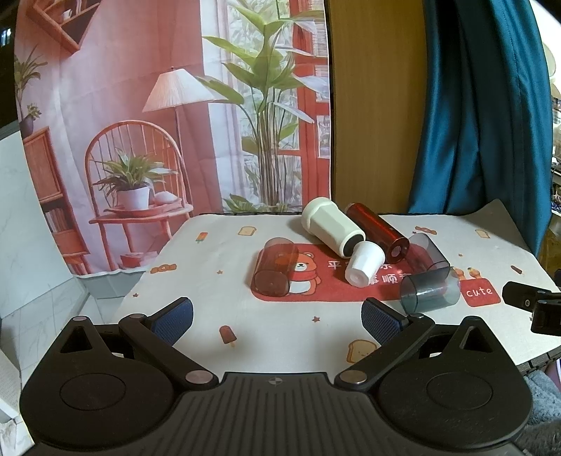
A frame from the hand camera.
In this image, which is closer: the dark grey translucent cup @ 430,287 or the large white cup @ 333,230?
The nearer one is the dark grey translucent cup.
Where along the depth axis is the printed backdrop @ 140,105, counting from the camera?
About 68.1 cm.
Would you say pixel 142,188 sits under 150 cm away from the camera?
yes
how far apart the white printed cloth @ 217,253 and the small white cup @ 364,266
31.8 cm or so.
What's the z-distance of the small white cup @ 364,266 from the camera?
It's roughly 43.0 cm from the lens.
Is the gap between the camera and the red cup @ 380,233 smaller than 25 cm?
no
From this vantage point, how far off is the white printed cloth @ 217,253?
Approximately 57.5 cm.
